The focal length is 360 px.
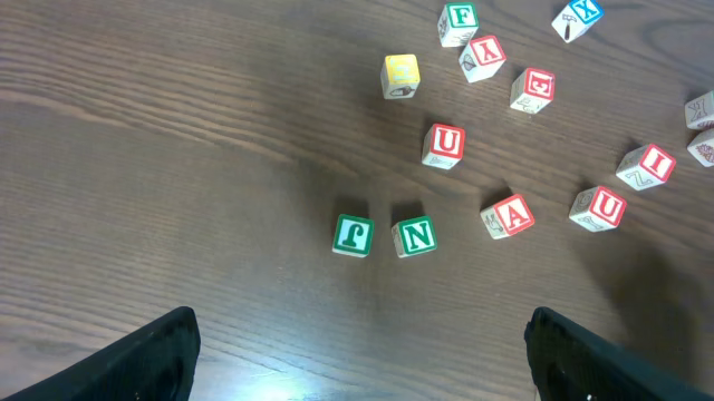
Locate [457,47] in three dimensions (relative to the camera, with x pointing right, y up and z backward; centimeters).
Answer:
(10.6, 16.6, -38.9)

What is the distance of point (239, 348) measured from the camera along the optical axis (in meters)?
0.304

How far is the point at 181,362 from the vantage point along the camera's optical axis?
8.8 centimetres

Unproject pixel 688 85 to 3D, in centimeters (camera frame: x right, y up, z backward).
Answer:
(37.3, 13.2, -40.7)

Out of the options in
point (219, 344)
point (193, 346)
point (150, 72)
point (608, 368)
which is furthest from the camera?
point (150, 72)

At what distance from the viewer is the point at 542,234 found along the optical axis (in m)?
0.351

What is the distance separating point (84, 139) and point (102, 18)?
0.428 ft

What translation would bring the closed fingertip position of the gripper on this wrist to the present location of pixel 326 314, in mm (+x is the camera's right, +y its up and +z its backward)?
(-28, -65, -221)

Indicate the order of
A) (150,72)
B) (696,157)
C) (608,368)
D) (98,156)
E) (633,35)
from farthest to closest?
(633,35), (696,157), (150,72), (98,156), (608,368)

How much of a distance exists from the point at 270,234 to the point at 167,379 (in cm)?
24.6

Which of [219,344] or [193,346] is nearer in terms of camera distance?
[193,346]

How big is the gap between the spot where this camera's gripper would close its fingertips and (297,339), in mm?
236

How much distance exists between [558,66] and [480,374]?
0.332 metres

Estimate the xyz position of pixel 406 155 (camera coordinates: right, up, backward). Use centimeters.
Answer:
(4.6, 4.5, -35.6)

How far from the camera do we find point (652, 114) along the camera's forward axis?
39.3 centimetres

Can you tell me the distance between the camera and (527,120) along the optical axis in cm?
37.7

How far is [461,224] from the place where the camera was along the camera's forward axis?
13.61 inches

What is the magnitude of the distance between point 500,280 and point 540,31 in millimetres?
282

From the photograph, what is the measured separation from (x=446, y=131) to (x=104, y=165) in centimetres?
31.4

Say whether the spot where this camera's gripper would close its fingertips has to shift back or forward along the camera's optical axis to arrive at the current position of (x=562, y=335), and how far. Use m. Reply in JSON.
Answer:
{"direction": "back", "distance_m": 0.017}

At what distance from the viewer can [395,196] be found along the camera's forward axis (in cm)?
34.6

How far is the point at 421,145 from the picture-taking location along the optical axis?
360 millimetres

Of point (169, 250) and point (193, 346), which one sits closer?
point (193, 346)

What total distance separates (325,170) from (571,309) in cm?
26.6

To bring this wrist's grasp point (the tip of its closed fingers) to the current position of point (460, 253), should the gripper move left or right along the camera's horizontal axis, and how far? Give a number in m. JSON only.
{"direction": "right", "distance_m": 0.095}

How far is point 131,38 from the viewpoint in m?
0.357
